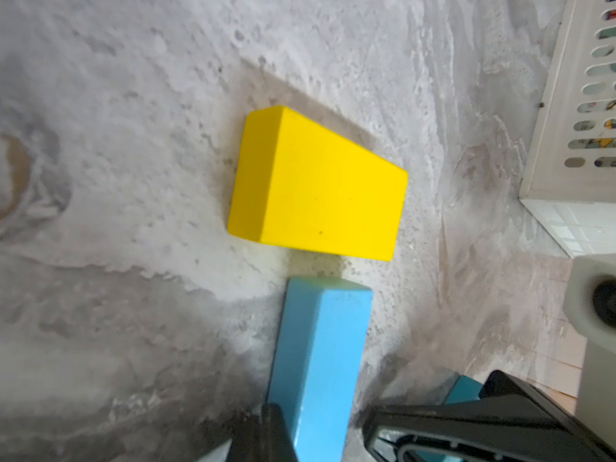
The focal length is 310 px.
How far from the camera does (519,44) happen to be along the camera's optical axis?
0.696ft

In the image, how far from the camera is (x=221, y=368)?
86 millimetres

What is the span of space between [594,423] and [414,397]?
0.071m

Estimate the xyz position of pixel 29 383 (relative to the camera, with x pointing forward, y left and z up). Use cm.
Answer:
(5.3, 5.4, -2.8)

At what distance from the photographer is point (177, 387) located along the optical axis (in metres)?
0.076

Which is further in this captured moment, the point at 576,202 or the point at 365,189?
the point at 576,202

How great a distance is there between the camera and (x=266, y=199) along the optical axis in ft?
0.236

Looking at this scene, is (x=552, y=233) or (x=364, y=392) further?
(x=552, y=233)

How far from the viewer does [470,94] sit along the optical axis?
0.175 metres

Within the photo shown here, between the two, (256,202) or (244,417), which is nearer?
(256,202)

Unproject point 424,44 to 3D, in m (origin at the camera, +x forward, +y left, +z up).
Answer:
(0.137, -0.045, 0.070)

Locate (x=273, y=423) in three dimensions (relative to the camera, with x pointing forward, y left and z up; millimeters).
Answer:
(81, 9, -48)

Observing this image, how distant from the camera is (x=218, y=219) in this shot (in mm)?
79

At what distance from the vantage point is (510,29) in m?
0.198

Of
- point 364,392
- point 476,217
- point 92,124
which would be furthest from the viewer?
point 476,217

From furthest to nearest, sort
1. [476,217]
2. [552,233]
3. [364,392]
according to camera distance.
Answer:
1. [552,233]
2. [476,217]
3. [364,392]

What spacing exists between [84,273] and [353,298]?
0.242 feet

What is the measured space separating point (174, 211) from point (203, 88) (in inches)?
1.09

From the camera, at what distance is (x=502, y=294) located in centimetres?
27.7

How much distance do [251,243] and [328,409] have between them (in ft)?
0.178

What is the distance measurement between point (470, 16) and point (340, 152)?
12.3cm

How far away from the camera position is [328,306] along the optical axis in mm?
93

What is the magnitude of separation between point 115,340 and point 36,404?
0.056 ft
